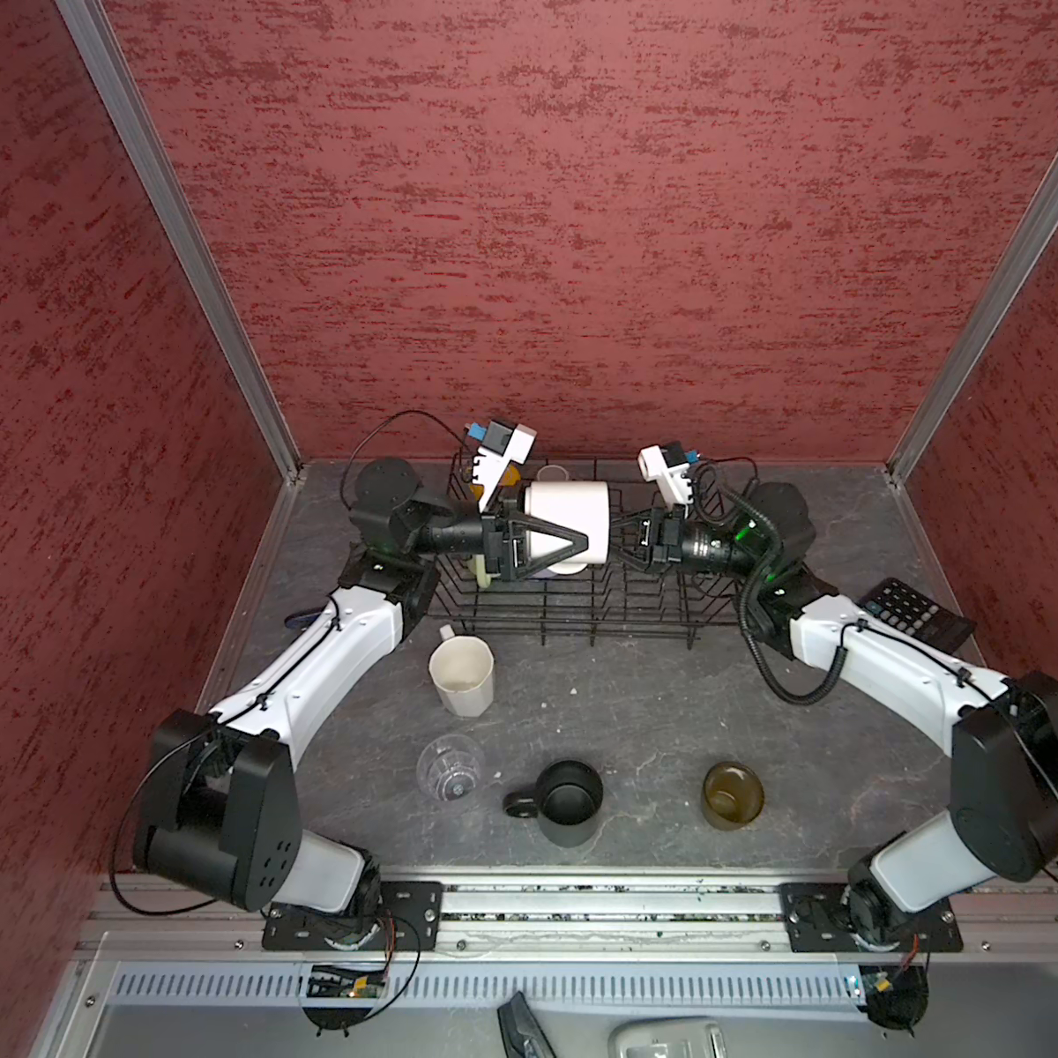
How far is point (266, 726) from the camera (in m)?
0.451
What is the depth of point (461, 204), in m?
0.883
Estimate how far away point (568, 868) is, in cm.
79.9
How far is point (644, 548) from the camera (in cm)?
67.2
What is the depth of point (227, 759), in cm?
46.9
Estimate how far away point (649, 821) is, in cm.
82.9
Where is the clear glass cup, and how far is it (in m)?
(450, 766), 0.860 m
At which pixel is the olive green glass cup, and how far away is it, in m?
(732, 794), 0.843 m
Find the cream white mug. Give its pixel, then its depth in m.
(461, 667), 0.908 m
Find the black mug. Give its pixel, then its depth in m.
(568, 793), 0.834 m
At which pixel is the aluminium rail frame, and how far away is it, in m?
(1043, 972), 0.760 m
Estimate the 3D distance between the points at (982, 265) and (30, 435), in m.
1.264
